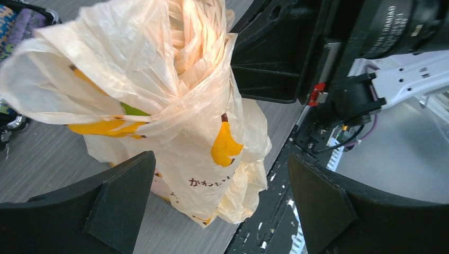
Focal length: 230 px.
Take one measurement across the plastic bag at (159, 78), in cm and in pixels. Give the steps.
Actual span: about 19.4 cm
Edges: (68, 22), (270, 148)
Span in the image = sqrt((270 - 68)^2 + (148 - 22)^2) = 238 px
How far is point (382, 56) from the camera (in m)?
0.158
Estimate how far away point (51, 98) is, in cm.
13.4
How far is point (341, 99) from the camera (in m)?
0.421
